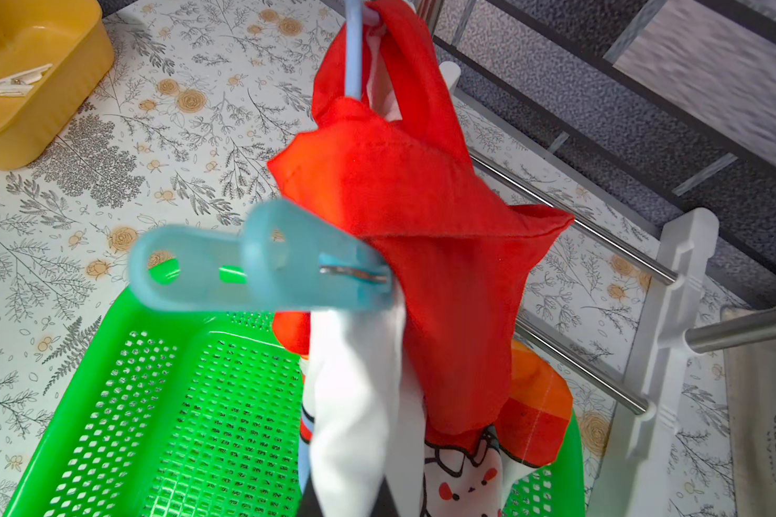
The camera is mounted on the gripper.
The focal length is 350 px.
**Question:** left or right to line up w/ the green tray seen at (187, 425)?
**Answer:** Left

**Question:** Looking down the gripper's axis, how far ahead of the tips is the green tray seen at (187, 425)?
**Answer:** 16.5 centimetres

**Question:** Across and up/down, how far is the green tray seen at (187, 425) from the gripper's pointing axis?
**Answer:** 14.6 centimetres left, 19.5 centimetres down

